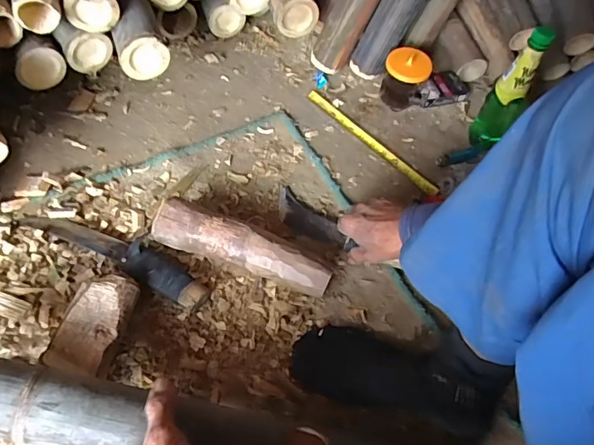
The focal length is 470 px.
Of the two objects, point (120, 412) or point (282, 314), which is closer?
point (120, 412)

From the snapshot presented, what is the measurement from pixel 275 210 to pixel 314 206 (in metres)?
0.063

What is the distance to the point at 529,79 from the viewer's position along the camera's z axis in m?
0.706

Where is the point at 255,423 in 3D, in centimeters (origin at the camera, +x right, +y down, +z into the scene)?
(-4.3, 21.2, 50.2)

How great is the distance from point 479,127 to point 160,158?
53.8cm

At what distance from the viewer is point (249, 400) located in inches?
22.94

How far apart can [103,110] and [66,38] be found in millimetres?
131

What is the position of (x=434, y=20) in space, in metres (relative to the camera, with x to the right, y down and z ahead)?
(0.249, -0.367, 0.861)

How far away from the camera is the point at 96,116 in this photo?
801mm

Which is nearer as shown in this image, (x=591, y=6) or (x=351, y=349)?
(x=351, y=349)

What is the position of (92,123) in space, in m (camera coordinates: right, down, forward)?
(-0.342, -0.166, 0.794)

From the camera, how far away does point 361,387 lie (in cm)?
56.6

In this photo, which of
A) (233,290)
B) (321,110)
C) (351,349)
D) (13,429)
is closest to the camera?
(13,429)

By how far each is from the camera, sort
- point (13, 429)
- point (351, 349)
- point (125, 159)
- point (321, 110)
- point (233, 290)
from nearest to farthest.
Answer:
point (13, 429) < point (351, 349) < point (233, 290) < point (125, 159) < point (321, 110)

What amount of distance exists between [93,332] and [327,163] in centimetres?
43.5

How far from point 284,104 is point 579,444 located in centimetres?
67.5

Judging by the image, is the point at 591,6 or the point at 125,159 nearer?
the point at 125,159

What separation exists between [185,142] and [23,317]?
1.158 feet

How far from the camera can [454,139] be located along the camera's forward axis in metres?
0.843

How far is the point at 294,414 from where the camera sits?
582 millimetres

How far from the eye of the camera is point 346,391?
0.572 meters

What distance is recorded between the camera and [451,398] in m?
0.520

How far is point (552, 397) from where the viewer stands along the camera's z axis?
1.052 ft
